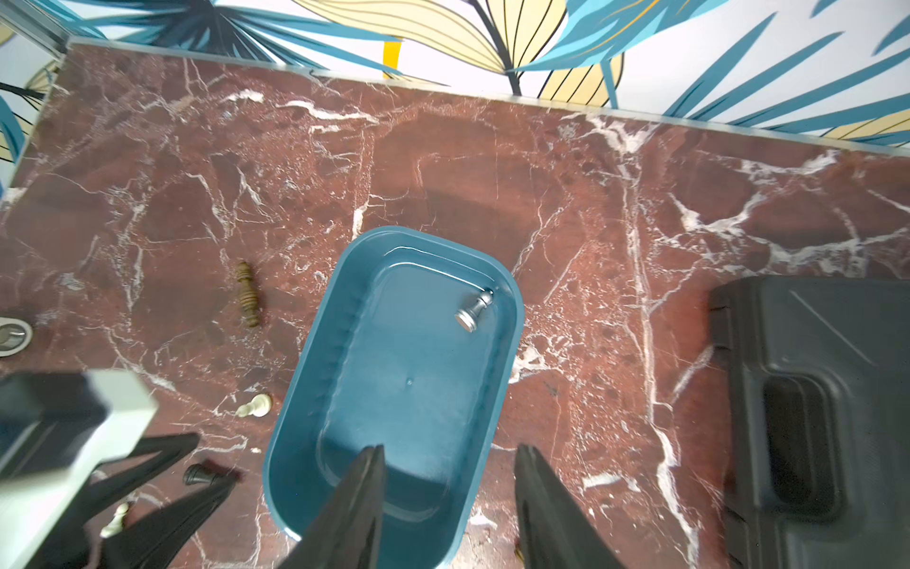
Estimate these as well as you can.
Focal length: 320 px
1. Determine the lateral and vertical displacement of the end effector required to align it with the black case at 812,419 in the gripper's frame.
27.4cm right, 10.8cm down
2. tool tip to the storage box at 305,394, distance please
about 23.2cm
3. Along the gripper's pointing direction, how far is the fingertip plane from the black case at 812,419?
about 11.1cm
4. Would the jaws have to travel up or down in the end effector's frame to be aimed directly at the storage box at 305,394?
down
